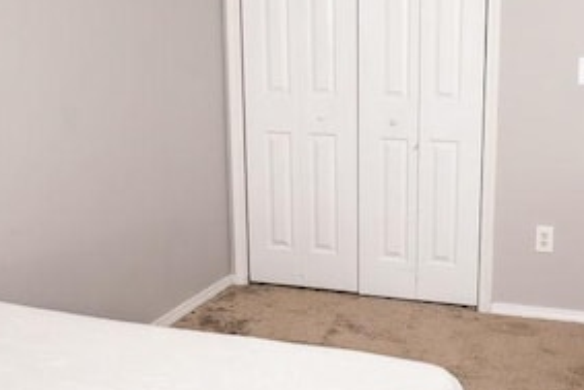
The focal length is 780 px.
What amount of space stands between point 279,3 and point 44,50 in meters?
1.40

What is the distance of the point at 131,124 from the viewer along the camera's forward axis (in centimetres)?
327

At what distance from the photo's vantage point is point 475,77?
139 inches

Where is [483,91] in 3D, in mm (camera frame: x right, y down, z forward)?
(889, -476, 3526)

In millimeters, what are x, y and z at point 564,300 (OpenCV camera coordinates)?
(1283, 496, 3545)

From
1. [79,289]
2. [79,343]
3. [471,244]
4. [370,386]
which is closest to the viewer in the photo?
[370,386]

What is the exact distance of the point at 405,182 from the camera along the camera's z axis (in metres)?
3.77

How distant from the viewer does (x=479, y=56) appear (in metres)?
3.51

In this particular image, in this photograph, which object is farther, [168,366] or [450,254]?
[450,254]

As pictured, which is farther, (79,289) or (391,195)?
(391,195)

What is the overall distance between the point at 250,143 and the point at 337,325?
3.51ft

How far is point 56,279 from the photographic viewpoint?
2865 mm

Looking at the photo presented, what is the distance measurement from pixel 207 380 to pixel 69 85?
5.27ft

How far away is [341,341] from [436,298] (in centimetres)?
65

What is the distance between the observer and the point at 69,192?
2.91 meters

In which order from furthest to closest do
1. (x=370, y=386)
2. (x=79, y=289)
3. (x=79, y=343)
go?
(x=79, y=289)
(x=79, y=343)
(x=370, y=386)

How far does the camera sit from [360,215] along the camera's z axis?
390 cm

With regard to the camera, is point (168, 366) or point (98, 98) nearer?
point (168, 366)

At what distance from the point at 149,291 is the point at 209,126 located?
0.90 meters

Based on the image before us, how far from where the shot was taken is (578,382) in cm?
291

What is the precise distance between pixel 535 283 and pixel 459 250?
39cm

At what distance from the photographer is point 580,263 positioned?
11.4 ft

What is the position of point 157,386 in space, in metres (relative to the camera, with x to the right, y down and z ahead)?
(-0.27, 0.39, 1.62)
